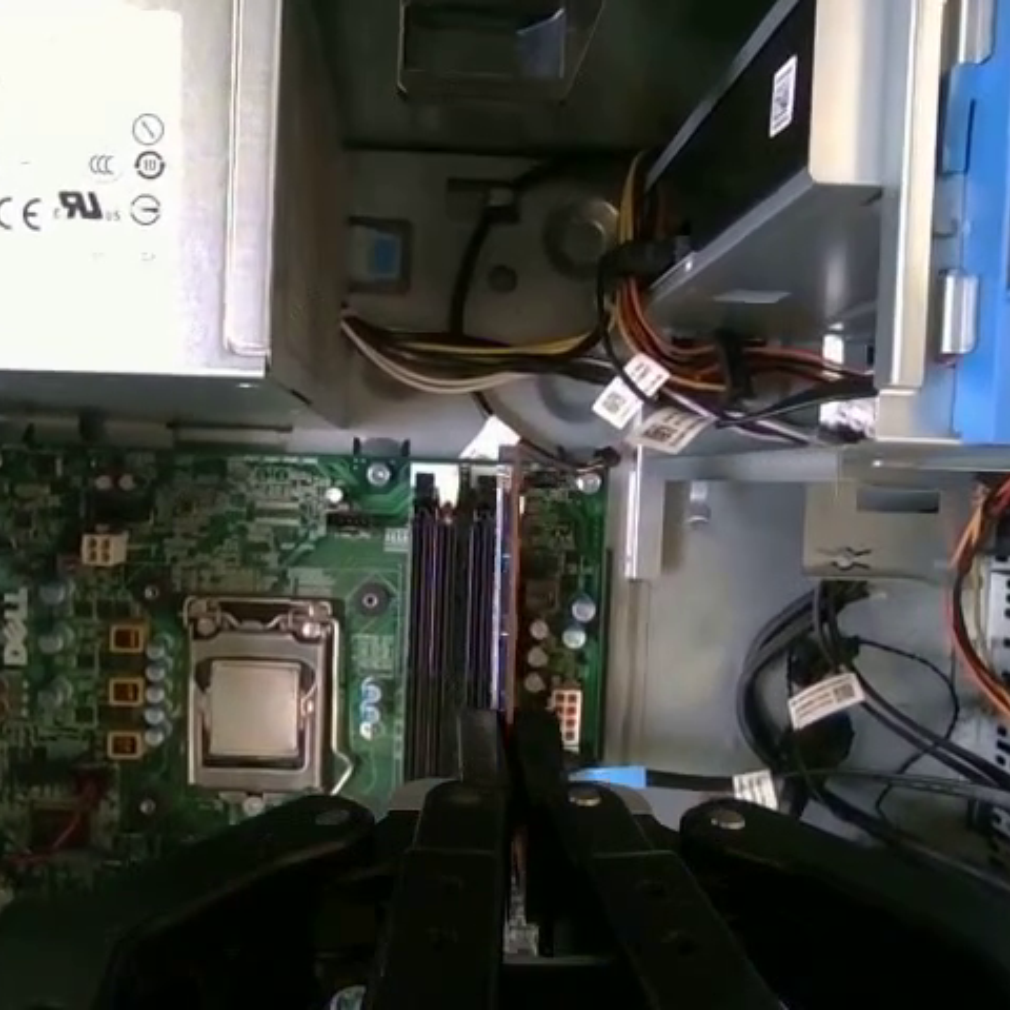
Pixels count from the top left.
Side to side, the width of the CPU socket at 261,653 is about 49 mm.
The CPU socket at 261,653 has a depth from the camera of 284 mm.
